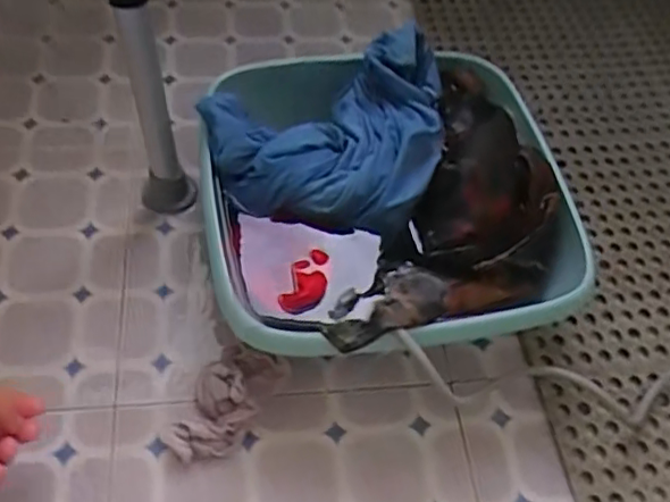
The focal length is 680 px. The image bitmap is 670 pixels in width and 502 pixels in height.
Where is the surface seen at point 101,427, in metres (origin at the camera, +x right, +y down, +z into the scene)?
(-0.196, 0.148, 0.569)

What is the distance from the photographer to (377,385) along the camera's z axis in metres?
0.597

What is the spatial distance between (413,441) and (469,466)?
5.0 cm

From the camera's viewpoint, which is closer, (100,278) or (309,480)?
(309,480)

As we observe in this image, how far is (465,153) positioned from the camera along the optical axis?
0.562 m

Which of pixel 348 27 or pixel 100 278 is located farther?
pixel 348 27

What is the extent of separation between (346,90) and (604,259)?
310 mm

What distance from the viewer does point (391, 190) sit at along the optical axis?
0.535 metres

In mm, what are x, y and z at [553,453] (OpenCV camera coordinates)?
(185, 172, 576)

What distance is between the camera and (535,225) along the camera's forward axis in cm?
55.4

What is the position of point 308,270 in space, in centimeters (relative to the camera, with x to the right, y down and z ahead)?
(-2.0, 1.5, 51.9)

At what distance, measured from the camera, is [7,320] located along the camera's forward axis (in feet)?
2.116

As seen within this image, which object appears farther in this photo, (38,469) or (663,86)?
(663,86)

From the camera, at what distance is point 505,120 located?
0.613 metres

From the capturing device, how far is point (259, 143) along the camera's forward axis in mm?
536

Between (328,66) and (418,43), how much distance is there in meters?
0.081

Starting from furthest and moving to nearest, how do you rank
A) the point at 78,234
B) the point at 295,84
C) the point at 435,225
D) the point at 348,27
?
the point at 348,27, the point at 78,234, the point at 295,84, the point at 435,225

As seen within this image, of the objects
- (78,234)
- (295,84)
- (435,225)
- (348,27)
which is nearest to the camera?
(435,225)

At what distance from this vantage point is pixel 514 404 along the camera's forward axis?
59.7 cm

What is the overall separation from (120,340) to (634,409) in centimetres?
46.7

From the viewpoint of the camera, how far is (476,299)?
1.708 ft

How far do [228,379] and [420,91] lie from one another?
30.6 centimetres

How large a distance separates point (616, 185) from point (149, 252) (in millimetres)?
500
